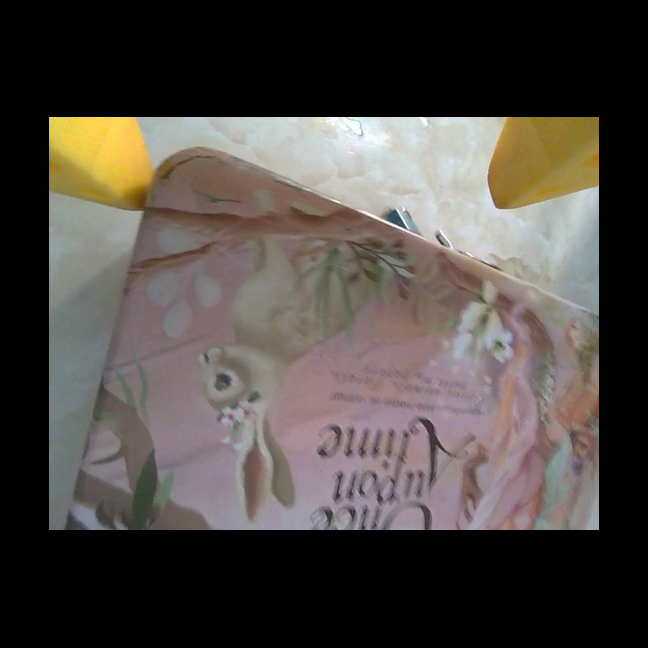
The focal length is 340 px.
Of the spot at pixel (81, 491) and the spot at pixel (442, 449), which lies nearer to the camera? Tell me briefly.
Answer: That would be the spot at pixel (81, 491).
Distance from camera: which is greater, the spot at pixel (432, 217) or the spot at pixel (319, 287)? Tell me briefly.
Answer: The spot at pixel (432, 217) sits farther back.
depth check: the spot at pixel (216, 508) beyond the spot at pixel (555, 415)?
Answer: nope
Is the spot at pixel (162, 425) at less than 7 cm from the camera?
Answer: nope
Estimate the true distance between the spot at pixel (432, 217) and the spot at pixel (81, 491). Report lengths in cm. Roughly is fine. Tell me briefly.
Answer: Around 22 cm, point to point.
